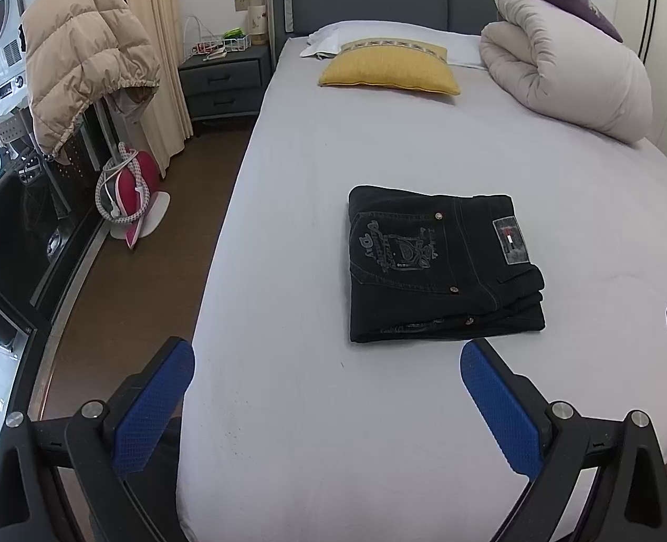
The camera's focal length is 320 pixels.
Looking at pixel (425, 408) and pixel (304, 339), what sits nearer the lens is pixel (425, 408).
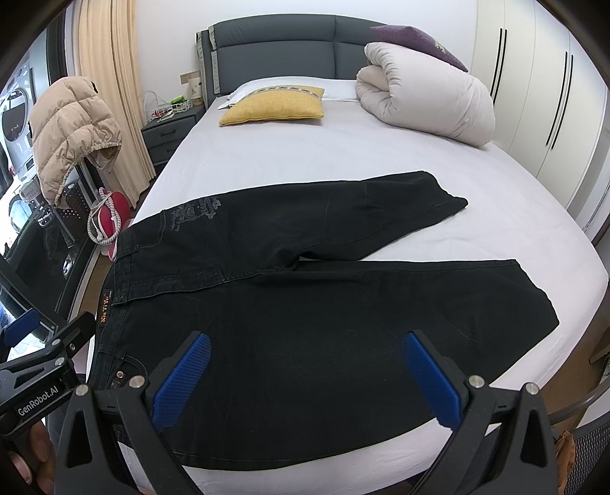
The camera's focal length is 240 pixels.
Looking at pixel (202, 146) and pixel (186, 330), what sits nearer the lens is pixel (186, 330).
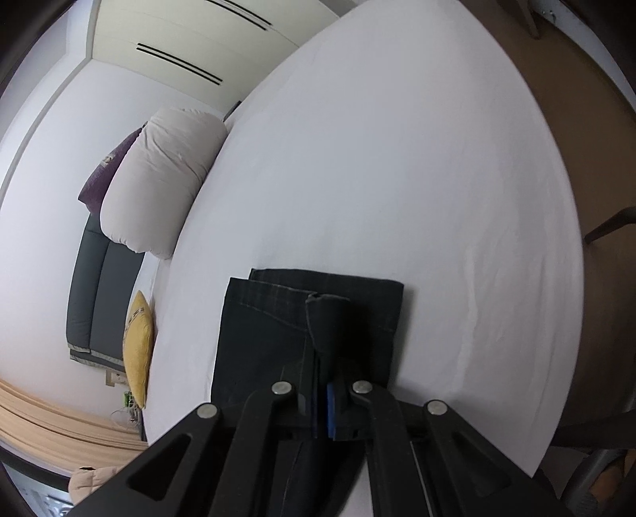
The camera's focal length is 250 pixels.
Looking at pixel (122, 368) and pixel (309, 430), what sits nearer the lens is pixel (309, 430).
